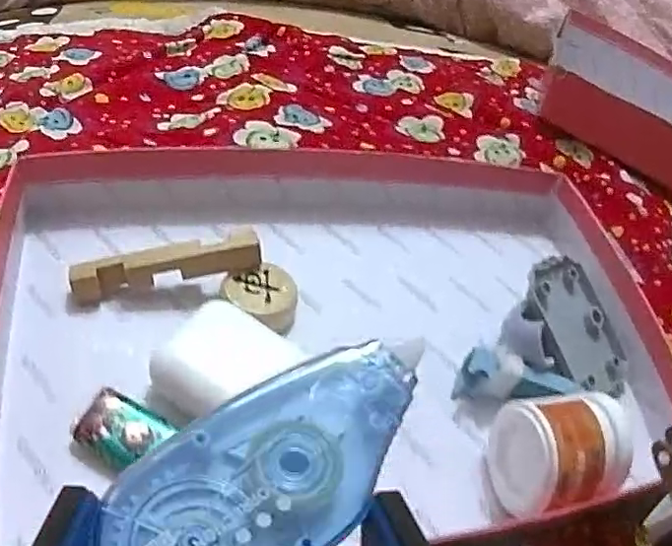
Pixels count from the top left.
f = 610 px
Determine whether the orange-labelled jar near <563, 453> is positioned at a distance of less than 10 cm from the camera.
no
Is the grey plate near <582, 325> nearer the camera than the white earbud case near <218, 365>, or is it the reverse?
white earbud case
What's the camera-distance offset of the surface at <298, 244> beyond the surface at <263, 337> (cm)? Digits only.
7
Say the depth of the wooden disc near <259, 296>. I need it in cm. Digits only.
23
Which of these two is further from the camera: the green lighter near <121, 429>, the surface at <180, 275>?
surface at <180, 275>
